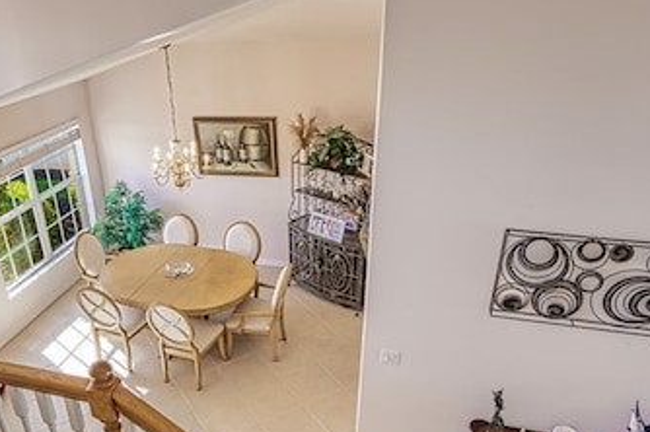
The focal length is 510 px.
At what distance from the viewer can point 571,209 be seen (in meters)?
2.94

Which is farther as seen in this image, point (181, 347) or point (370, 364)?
point (181, 347)

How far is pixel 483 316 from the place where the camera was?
324cm

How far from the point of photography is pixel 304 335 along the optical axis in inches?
219

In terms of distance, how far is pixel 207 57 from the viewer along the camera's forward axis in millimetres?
6202

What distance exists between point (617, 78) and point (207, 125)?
4.83m

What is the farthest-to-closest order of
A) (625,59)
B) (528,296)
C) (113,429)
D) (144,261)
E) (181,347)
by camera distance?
(144,261) → (181,347) → (528,296) → (625,59) → (113,429)

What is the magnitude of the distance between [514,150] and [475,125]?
24 cm

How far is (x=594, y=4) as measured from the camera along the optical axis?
2.59 meters

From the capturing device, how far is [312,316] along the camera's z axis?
592 centimetres

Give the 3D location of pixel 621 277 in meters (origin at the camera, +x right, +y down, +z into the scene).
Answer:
(1.59, 0.35, 3.03)

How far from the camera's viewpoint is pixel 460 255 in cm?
311

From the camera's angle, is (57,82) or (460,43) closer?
(460,43)

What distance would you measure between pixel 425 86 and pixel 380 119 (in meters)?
0.28

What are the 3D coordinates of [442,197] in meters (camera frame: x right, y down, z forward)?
(0.63, -0.09, 3.01)

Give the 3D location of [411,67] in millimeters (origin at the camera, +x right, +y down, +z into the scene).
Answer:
(417, -753, 2776)

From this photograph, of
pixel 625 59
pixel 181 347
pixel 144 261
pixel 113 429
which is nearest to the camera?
pixel 113 429

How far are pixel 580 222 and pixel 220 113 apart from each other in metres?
4.60

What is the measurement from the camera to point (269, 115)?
21.0ft

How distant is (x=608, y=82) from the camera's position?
2.71 metres

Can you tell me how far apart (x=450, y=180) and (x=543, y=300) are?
0.91m

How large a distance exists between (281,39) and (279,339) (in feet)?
11.2

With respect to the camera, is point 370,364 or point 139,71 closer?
point 370,364
